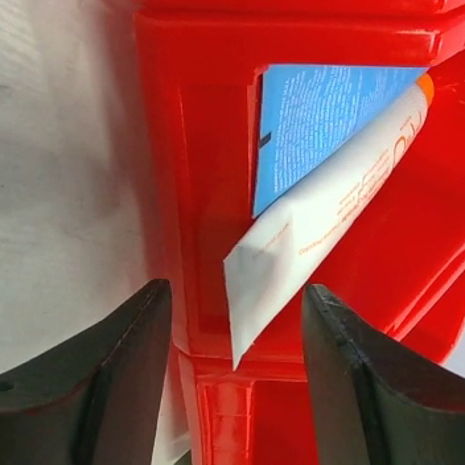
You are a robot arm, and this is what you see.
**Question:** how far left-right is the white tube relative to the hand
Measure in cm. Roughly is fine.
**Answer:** Right by 2 centimeters.

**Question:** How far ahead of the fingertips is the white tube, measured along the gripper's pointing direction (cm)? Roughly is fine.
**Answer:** 2 centimeters.

